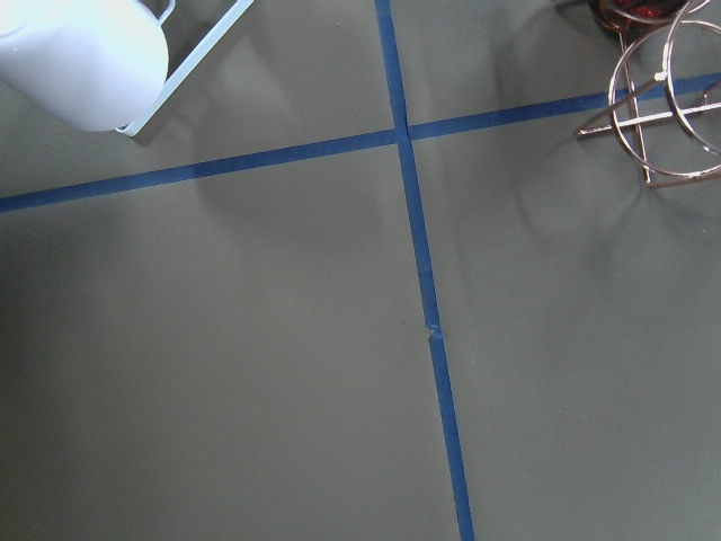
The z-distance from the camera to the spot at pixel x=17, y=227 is 36.1cm.
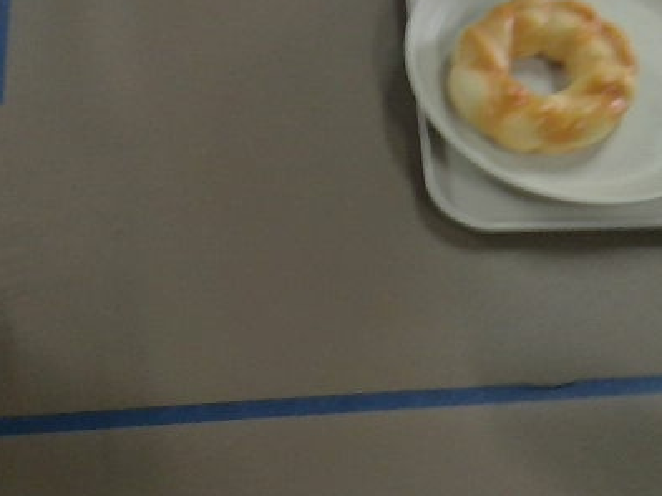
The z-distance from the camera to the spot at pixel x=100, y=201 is 41.8cm.
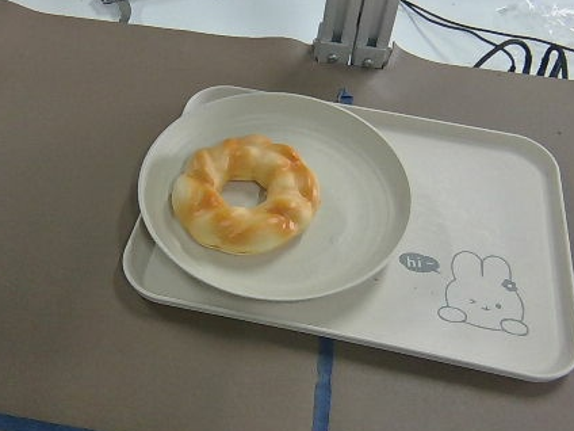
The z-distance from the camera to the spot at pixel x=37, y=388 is 37.3cm.
